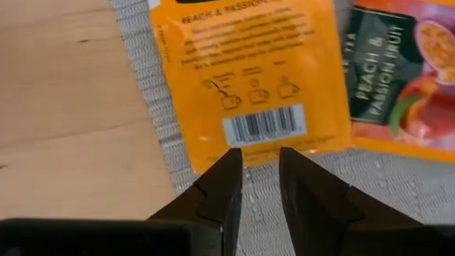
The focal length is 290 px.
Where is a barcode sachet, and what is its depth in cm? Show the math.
Position in the image: (277, 124)
Opposite edges: (224, 134), (304, 118)
Apparent span = sqrt((304 - 224)^2 + (134 - 118)^2) = 82 px
Actual span ≈ 3.1 cm
Depth = focal length * actual span / apparent span = 290 * 3.1 / 82 = 11.0 cm
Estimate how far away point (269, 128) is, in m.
0.113
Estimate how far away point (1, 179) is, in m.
0.129
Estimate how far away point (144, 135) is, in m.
0.124
